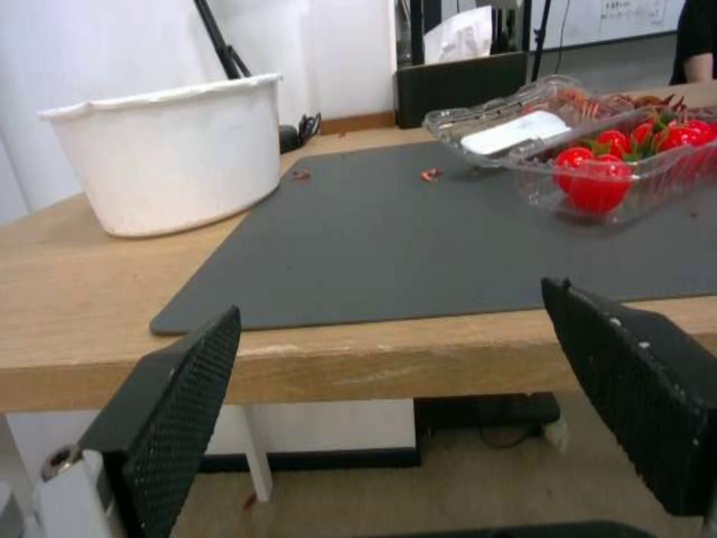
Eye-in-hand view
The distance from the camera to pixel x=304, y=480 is 107.8 centimeters.
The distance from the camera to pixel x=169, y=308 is 22.0 centimeters.
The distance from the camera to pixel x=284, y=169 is 51.2 centimeters.
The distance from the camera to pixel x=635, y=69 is 233.6 centimeters.
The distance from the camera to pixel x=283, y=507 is 102.3 centimeters.
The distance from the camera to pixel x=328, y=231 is 28.9 centimeters.
